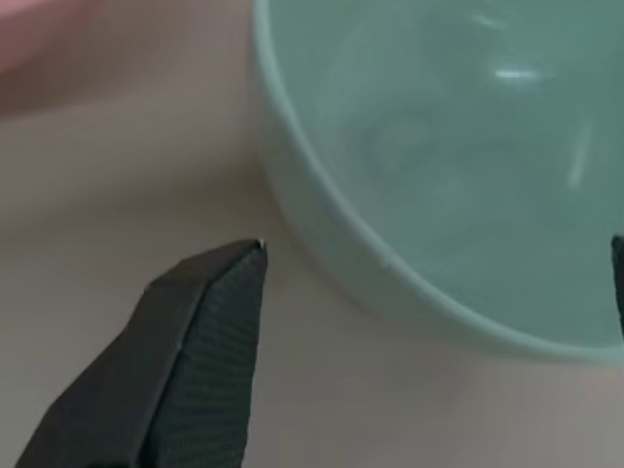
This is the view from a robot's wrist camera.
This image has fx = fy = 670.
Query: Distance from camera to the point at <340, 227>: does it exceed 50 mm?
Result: yes
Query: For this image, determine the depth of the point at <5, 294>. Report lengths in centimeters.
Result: about 14.7 cm
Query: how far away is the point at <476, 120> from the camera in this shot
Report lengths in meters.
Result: about 0.201 m
